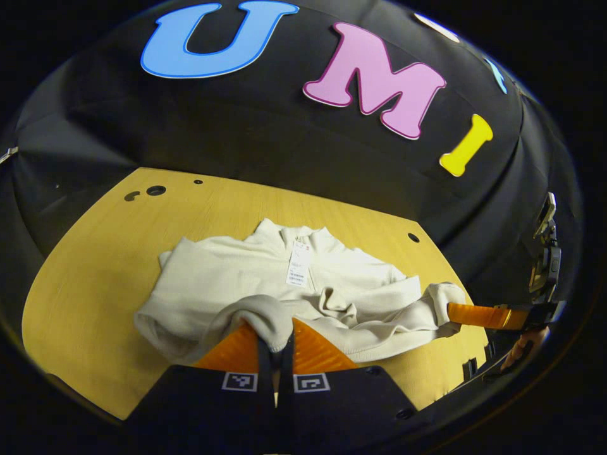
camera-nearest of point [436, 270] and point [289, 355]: Point [289, 355].
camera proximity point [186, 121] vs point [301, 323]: Point [301, 323].
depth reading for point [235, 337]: 0.098 metres.
